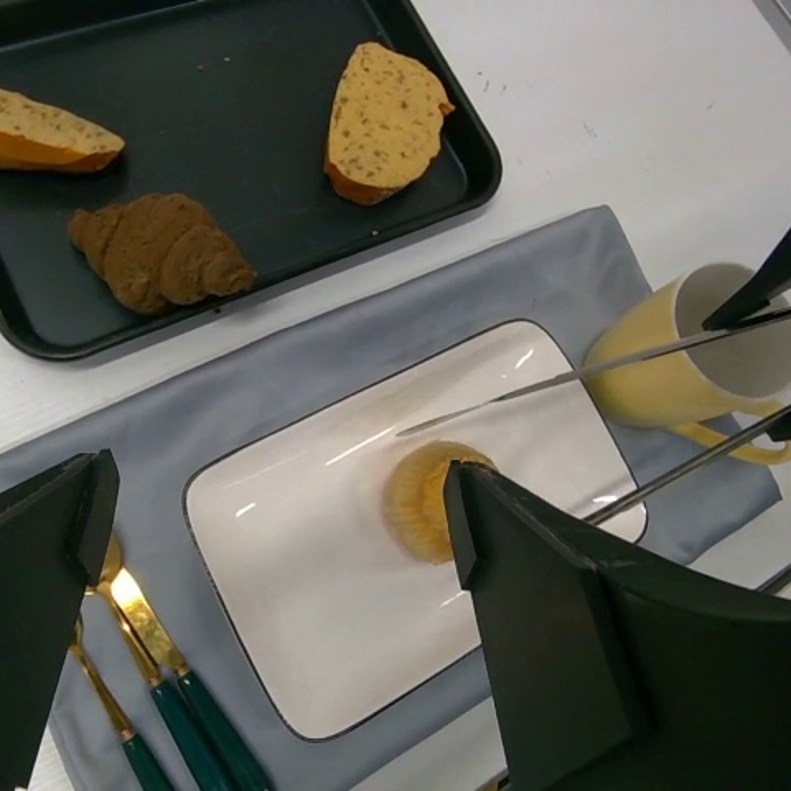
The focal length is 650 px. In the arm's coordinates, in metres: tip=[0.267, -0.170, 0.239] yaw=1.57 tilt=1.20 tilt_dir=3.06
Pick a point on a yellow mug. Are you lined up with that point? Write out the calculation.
Yellow mug: at (674, 391)
Where the gripper would land if lowered straight down: (217, 547)
Gap right in the image ~ 0.241 m
Gap up in the image ~ 0.085 m
Image right, in the arm's axes = (cos(yaw), sin(yaw)) = (cos(1.57), sin(1.57)) = (0.001, 1.000)
Image up, in the arm's axes = (-sin(yaw), cos(yaw)) = (-1.000, 0.001)
Move = gap right * image right + gap up * image up = 0.241 * (0.001, 1.000) + 0.085 * (-1.000, 0.001) = (-0.085, 0.241) m
Target = tip + move = (0.267, -0.170) + (-0.085, 0.241) = (0.182, 0.071) m
Distance to move = sqrt((-0.085)**2 + 0.241**2) = 0.256 m
Lined up (within 0.02 m)? 0.256 >= 0.02, so no
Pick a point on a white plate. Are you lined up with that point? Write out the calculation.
White plate: at (345, 622)
Where the gripper would land if lowered straight down: (217, 547)
Gap right in the image ~ 0.069 m
Gap up in the image ~ -0.037 m
Image right, in the arm's axes = (cos(yaw), sin(yaw)) = (cos(1.57), sin(1.57)) = (0.001, 1.000)
Image up, in the arm's axes = (-sin(yaw), cos(yaw)) = (-1.000, 0.001)
Move = gap right * image right + gap up * image up = 0.069 * (0.001, 1.000) + (-0.037) * (-1.000, 0.001) = (0.037, 0.069) m
Target = tip + move = (0.267, -0.170) + (0.037, 0.069) = (0.304, -0.101) m
Distance to move = sqrt(0.037**2 + 0.069**2) = 0.078 m
Lined up (within 0.02 m)? 0.078 >= 0.02, so no
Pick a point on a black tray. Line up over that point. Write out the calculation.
Black tray: at (216, 89)
Where the gripper would land if lowered straight down: (217, 547)
Gap right in the image ~ -0.015 m
Gap up in the image ~ 0.305 m
Image right, in the arm's axes = (cos(yaw), sin(yaw)) = (cos(1.57), sin(1.57)) = (0.001, 1.000)
Image up, in the arm's axes = (-sin(yaw), cos(yaw)) = (-1.000, 0.001)
Move = gap right * image right + gap up * image up = -0.015 * (0.001, 1.000) + 0.305 * (-1.000, 0.001) = (-0.305, -0.015) m
Target = tip + move = (0.267, -0.170) + (-0.305, -0.015) = (-0.038, -0.185) m
Distance to move = sqrt((-0.305)**2 + (-0.015)**2) = 0.305 m
Lined up to begin with (within 0.02 m)? 0.305 >= 0.02, so no
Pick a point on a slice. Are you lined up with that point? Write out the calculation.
Slice: at (393, 106)
Where the gripper would land if lowered straight down: (217, 547)
Gap right in the image ~ 0.102 m
Gap up in the image ~ 0.292 m
Image right, in the arm's axes = (cos(yaw), sin(yaw)) = (cos(1.57), sin(1.57)) = (0.001, 1.000)
Image up, in the arm's axes = (-sin(yaw), cos(yaw)) = (-1.000, 0.001)
Move = gap right * image right + gap up * image up = 0.102 * (0.001, 1.000) + 0.292 * (-1.000, 0.001) = (-0.292, 0.102) m
Target = tip + move = (0.267, -0.170) + (-0.292, 0.102) = (-0.025, -0.068) m
Distance to move = sqrt((-0.292)**2 + 0.102**2) = 0.309 m
Lined up (within 0.02 m)? 0.309 >= 0.02, so no
